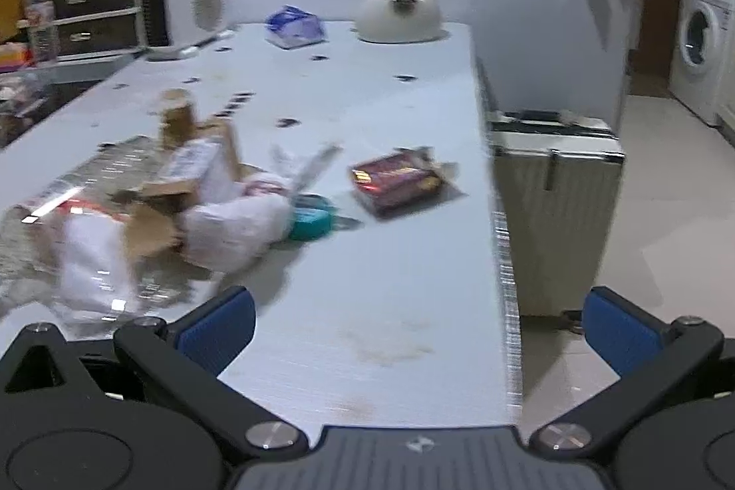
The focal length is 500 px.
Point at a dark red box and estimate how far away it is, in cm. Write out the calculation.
Position in the image: (396, 179)
Endpoints: (355, 196), (442, 164)
Apparent span = sqrt((442 - 355)^2 + (196 - 164)^2) = 93 px
Real span ≈ 8.7 cm
Depth = focal length * real span / apparent span = 500 * 8.7 / 93 = 46.8 cm
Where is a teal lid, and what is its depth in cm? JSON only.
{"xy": [309, 215], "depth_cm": 41.1}
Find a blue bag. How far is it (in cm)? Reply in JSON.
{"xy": [293, 26], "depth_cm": 92.6}
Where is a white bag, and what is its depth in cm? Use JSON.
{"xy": [239, 215], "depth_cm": 33.0}
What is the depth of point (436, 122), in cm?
62.5
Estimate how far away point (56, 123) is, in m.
0.641
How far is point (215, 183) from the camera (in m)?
0.390
